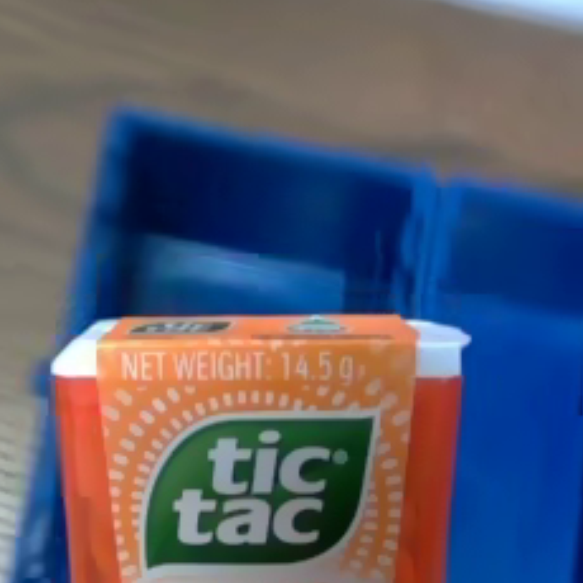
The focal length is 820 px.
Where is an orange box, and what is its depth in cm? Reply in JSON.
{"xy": [254, 427], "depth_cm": 7.3}
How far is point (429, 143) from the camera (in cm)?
33.3
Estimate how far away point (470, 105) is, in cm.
33.8
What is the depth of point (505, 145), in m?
0.336
